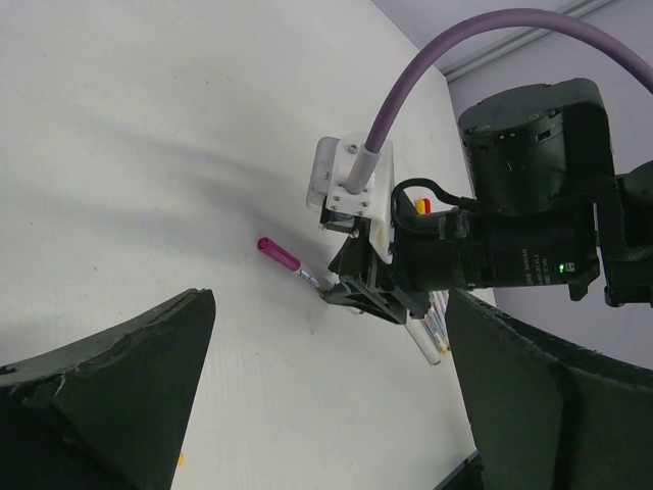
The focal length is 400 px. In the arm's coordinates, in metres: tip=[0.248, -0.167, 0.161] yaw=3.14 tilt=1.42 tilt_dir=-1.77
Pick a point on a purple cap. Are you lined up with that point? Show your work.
Purple cap: at (266, 245)
Where the gripper would land, going straight down: (136, 345)
Offset right in the image: about 0.084 m
Offset up in the image: about 0.094 m
Image right, in the arm's axes = (cos(yaw), sin(yaw)) = (cos(3.14), sin(3.14)) = (-1.000, 0.002)
Image up, in the arm's axes = (-sin(yaw), cos(yaw)) = (-0.002, -1.000)
Move = offset right * image right + offset up * image up = 0.084 * (-1.000, 0.002) + 0.094 * (-0.002, -1.000) = (-0.084, -0.094) m
Target = tip + move = (0.248, -0.167) + (-0.084, -0.094) = (0.164, -0.261) m
Length of the move = sqrt((-0.084)^2 + (-0.094)^2) = 0.126 m
Lined up (within 0.02 m)? 0.126 >= 0.02, so no
